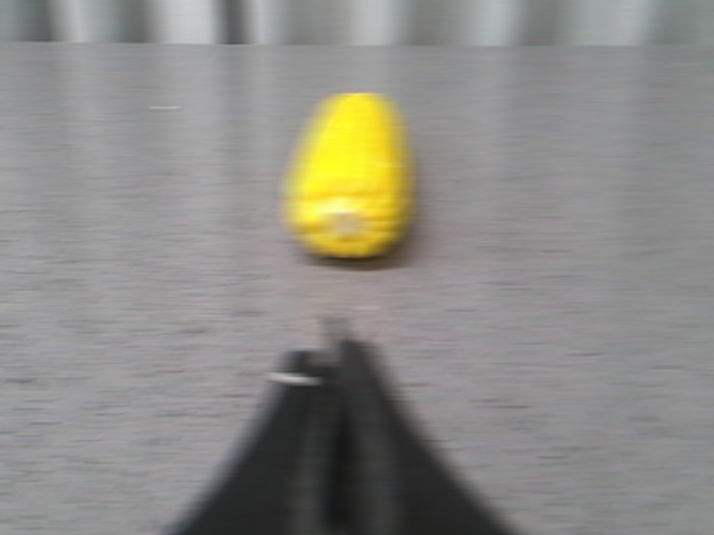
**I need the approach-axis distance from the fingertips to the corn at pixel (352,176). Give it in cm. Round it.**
~23 cm.

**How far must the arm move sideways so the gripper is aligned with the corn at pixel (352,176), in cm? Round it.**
1 cm right.

